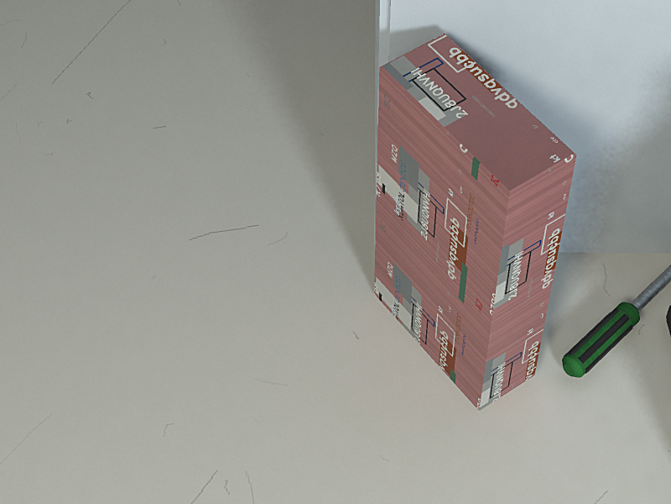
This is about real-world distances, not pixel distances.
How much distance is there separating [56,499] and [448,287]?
0.218m

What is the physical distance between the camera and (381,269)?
2.464 ft

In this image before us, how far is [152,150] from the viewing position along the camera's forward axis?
84.1 centimetres

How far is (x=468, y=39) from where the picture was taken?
0.666m

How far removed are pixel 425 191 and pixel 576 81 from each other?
95mm

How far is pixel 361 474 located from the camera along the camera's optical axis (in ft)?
2.332

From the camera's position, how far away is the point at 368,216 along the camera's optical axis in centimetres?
81.0

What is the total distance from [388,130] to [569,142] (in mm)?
111

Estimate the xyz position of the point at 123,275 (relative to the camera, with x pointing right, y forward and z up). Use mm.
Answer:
(-116, 786, -13)

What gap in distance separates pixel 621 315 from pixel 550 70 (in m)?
0.146

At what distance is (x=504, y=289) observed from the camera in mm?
653

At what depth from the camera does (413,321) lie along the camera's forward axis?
748mm

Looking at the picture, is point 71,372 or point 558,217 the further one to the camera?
point 71,372

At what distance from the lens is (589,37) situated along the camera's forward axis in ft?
2.178

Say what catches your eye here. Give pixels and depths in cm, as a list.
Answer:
- box (466, 217): 63.7 cm

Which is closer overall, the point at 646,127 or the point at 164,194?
the point at 646,127

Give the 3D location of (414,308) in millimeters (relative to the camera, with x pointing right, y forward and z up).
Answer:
(41, 738, -29)

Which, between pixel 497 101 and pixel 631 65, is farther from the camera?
pixel 631 65
